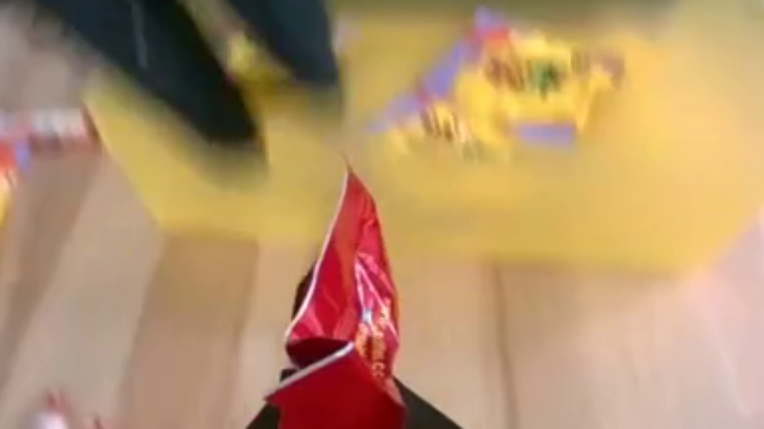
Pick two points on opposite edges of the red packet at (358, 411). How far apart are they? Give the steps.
Real size ≈ 1.7 cm
Edges: (279, 417), (404, 408)
Size in the image = sqrt((404 - 279)^2 + (417 - 408)^2) = 125 px
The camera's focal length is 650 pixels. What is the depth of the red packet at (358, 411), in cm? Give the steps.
Depth = focal length * real size / size in the image = 650 * 1.7 / 125 = 8.8 cm
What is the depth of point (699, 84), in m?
0.284
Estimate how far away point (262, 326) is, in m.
0.254
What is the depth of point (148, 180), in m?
0.263
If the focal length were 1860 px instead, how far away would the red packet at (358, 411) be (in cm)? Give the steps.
Depth = focal length * real size / size in the image = 1860 * 1.7 / 125 = 25.3 cm
